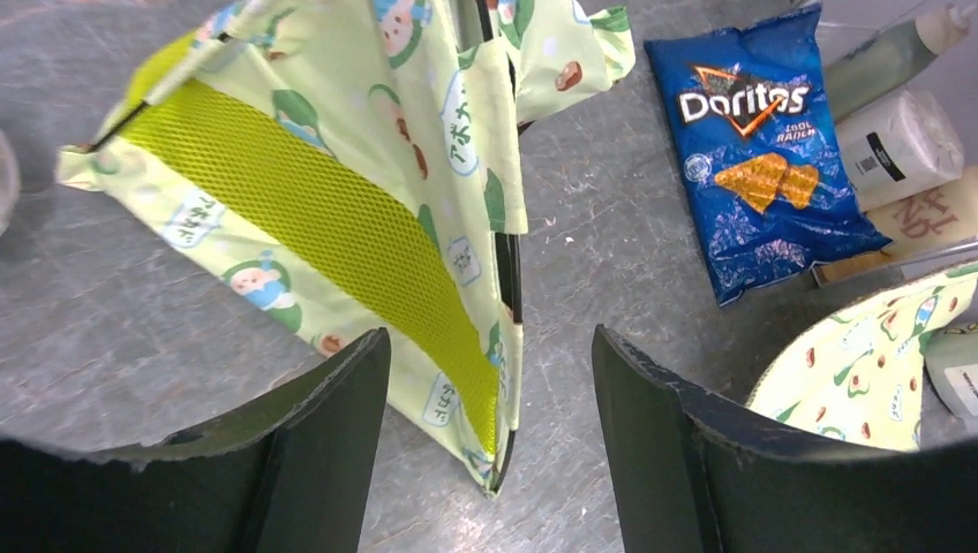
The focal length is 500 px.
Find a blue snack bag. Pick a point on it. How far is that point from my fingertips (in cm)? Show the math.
Where the fingertips would meet: pixel (491, 340), depth ≈ 14.9 cm
Blue snack bag: pixel (779, 219), depth ≈ 50.6 cm
Forward = object depth - fingertip depth = 50.6 - 14.9 = 35.7 cm
Right of the fingertips ≈ 29.0 cm
Down from the fingertips ≈ -7.8 cm
Total distance = √(forward² + right² + down²) = √(35.7² + 29.0² + (-7.8)²) = 46.7 cm
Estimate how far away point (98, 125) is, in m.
0.343
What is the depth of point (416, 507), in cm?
35.6
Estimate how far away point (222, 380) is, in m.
0.331
